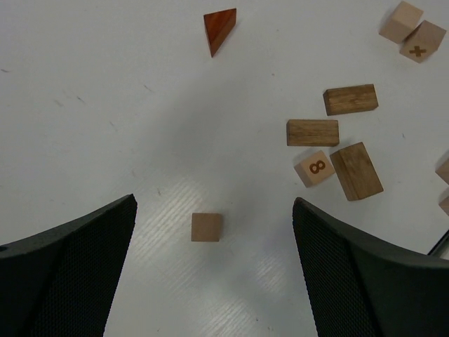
Is the tan cube seen at (316, 168) right of the gripper or left of it?
1: right
2: left
1
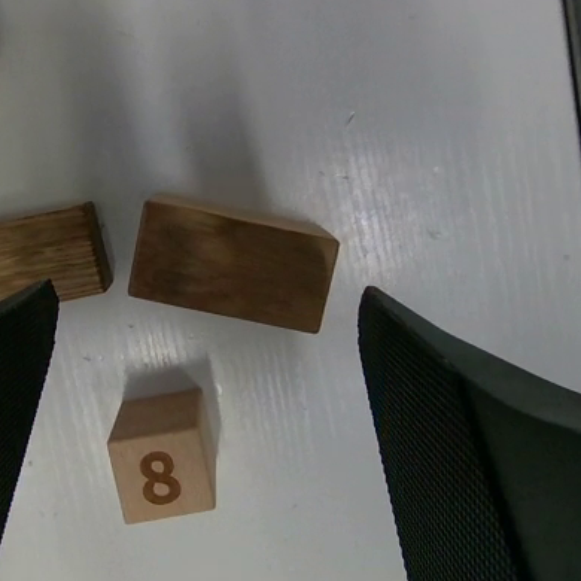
Is the small square block seen at (161, 449) right of the gripper or left of it?
1: right
2: left
2
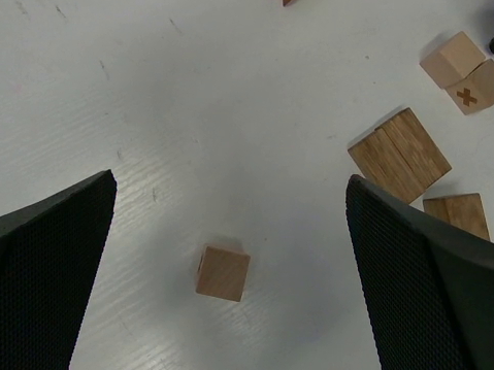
Is the small cube seen at (450, 63) right of the gripper or left of it?
1: right
2: left
1
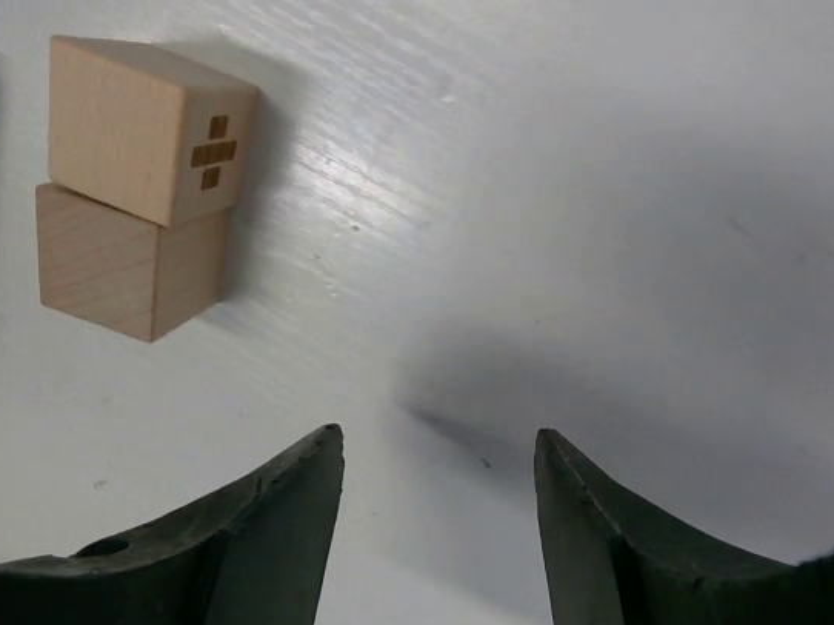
Is the wood block tower seen at (150, 127) right of the gripper or left of it?
1: right
2: left
2
